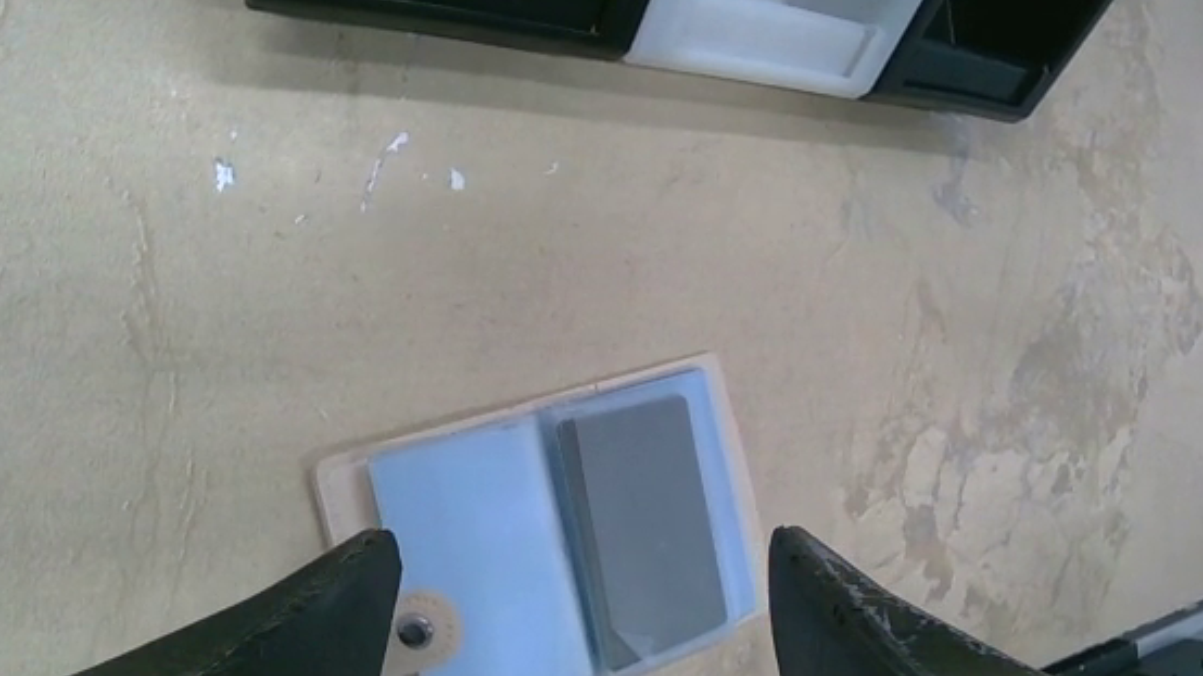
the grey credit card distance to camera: 29.3 cm
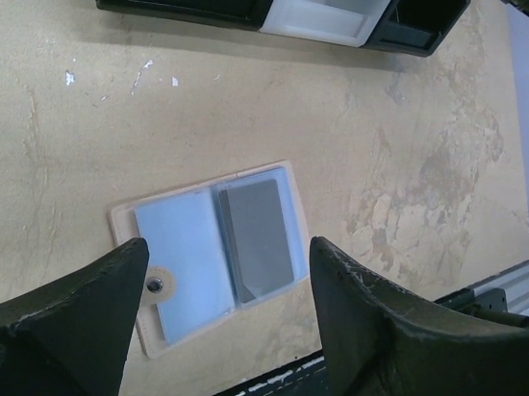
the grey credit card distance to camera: 28.8 cm
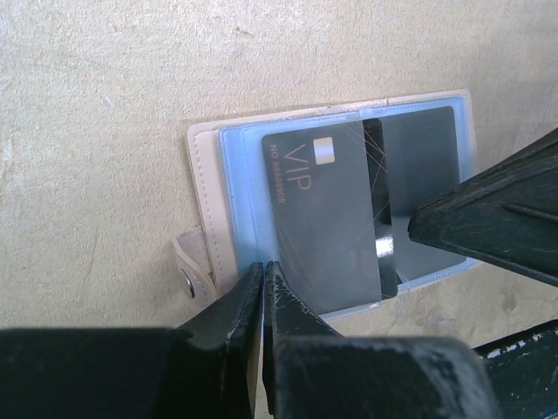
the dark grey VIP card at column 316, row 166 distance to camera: 15.7 cm
